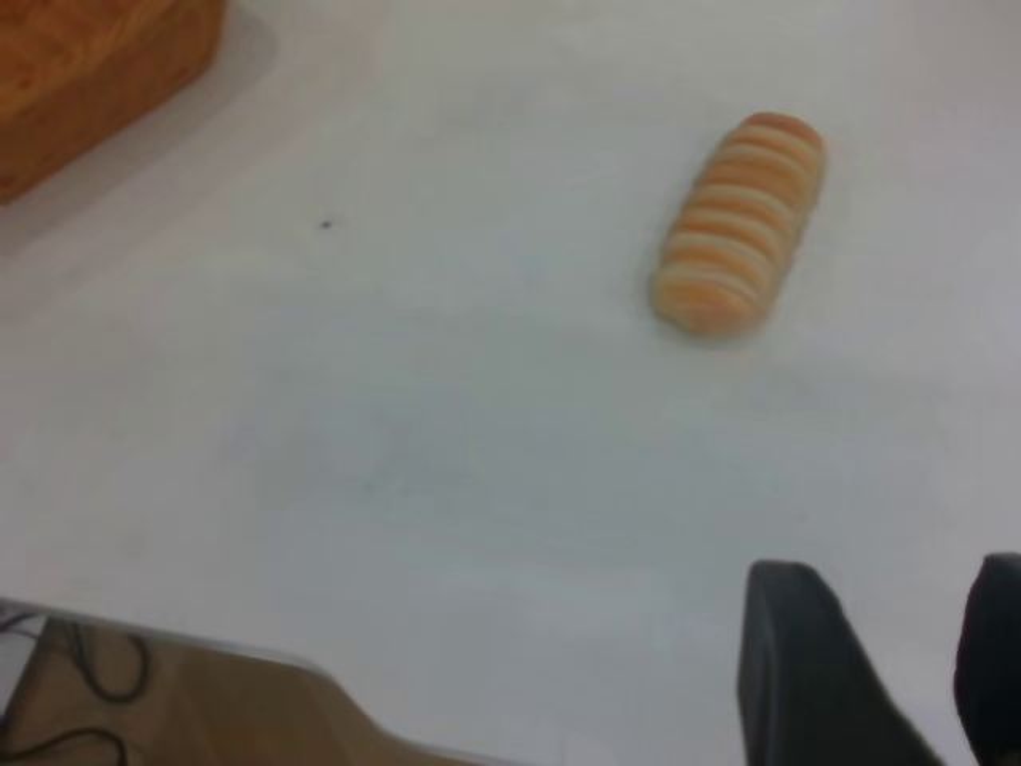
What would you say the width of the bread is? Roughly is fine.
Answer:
0.06m wide.
